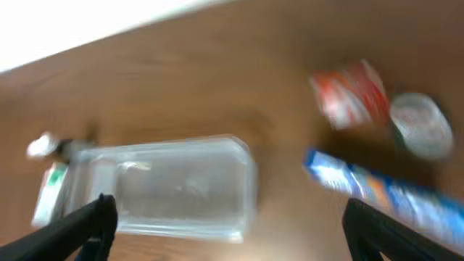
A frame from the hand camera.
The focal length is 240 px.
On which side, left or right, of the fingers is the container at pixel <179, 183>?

Left, that's it.

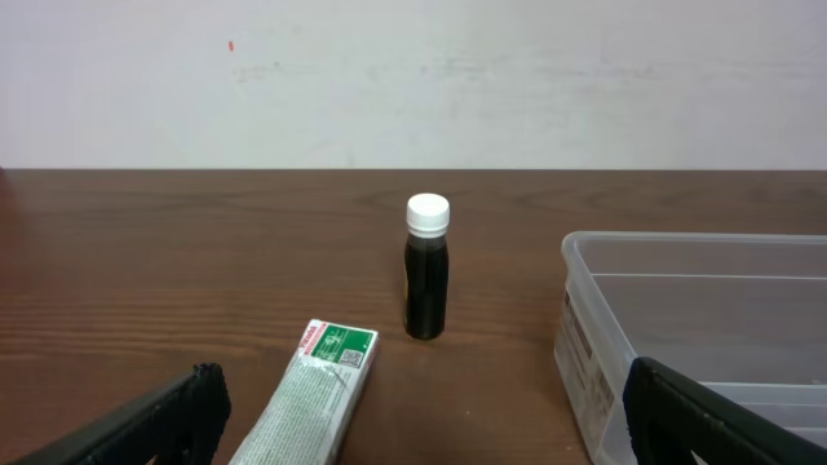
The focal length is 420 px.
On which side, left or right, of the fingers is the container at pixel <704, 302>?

Right, that's it.

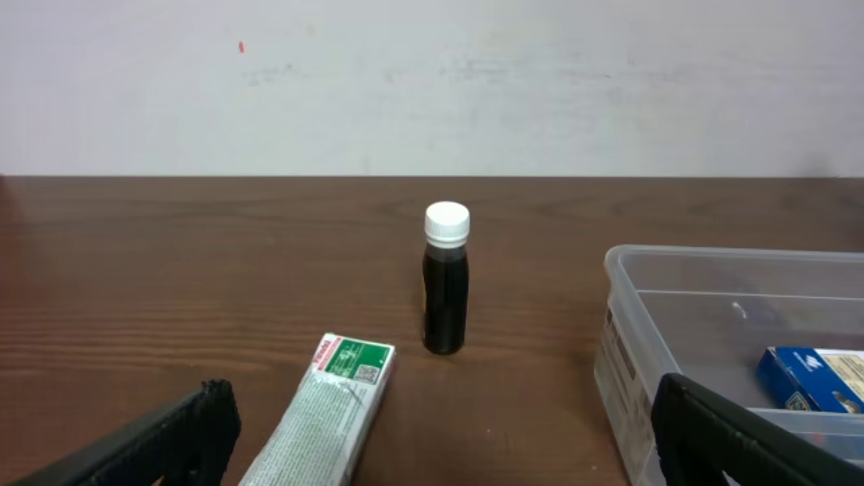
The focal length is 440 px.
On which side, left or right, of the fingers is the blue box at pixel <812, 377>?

Right, that's it.

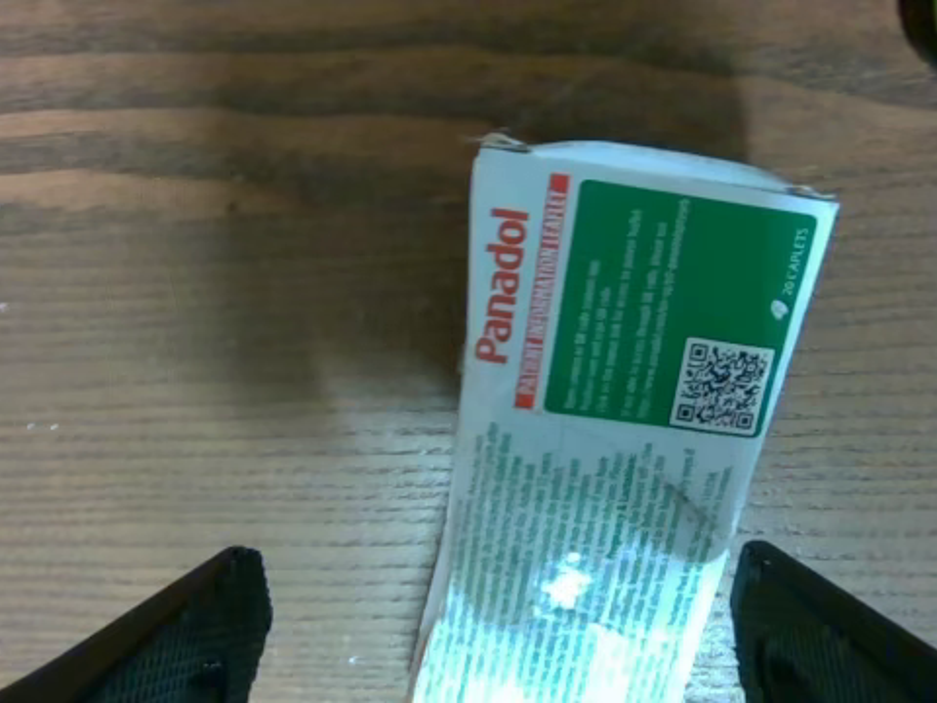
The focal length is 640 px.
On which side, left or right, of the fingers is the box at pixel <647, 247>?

Right, that's it.

